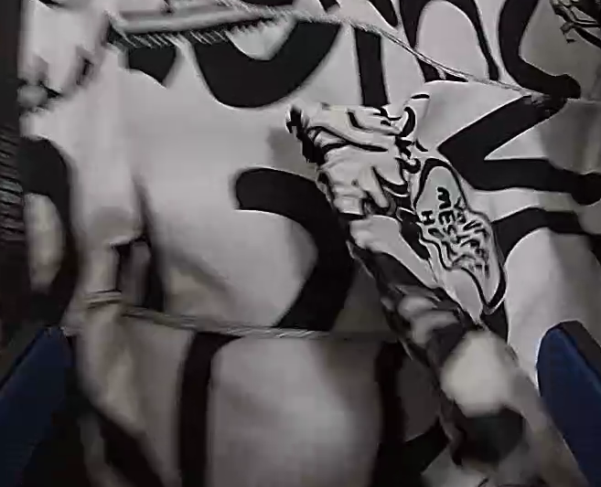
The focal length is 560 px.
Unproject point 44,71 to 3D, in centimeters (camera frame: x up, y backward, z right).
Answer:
(4.7, -14.1, -7.3)

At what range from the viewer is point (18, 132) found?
0.135 metres

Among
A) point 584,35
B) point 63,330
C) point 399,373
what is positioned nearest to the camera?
point 63,330

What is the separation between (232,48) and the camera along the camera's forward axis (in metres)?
0.169

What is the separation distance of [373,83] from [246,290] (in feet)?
0.279

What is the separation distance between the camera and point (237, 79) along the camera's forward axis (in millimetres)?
167

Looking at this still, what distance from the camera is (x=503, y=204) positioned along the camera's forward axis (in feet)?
0.641

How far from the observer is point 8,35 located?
0.456 feet

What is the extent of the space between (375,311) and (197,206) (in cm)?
6.1

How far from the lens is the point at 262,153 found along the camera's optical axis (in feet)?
0.543

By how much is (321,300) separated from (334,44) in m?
0.088

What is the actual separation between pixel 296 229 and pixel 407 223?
3.2 cm

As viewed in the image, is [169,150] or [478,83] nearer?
[169,150]

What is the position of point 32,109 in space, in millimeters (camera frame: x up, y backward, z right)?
(35, -138, -73)

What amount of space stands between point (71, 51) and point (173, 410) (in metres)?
0.104

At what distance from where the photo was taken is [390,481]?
0.155 m

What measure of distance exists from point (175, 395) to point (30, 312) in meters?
0.041

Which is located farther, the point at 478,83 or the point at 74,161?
the point at 478,83

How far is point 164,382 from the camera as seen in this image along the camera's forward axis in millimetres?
136

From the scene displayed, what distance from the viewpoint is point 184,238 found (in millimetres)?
149

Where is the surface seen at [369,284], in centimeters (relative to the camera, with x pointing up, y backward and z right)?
(-1.3, -16.9, 2.1)

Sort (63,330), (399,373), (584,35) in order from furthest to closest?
1. (584,35)
2. (399,373)
3. (63,330)

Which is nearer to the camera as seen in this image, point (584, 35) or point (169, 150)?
point (169, 150)
